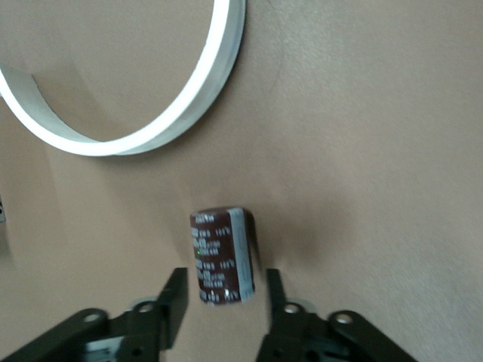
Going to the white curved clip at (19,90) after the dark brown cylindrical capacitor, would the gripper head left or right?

Left.

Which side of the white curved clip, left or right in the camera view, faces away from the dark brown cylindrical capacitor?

Left.

